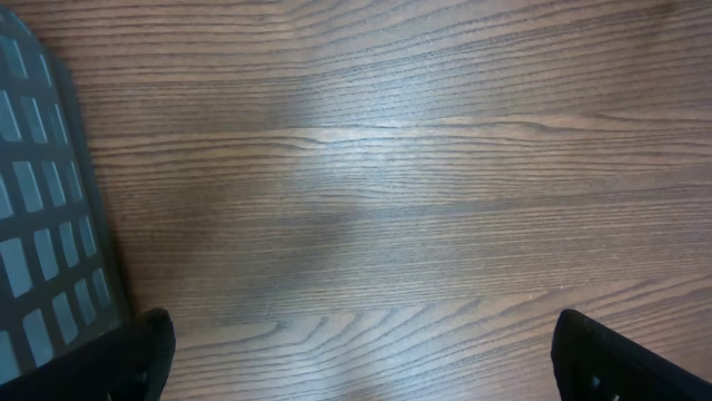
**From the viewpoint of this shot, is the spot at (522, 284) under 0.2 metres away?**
no

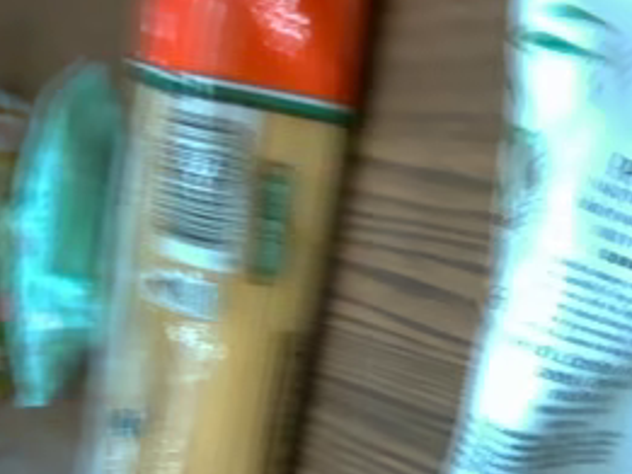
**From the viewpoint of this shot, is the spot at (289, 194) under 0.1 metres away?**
no

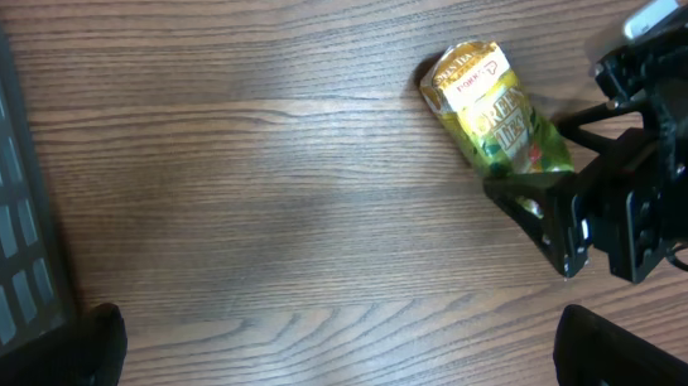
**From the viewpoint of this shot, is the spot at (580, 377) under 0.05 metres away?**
no

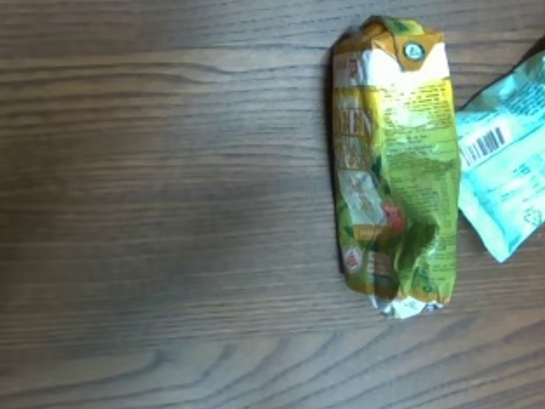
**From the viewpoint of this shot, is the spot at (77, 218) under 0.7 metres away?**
yes

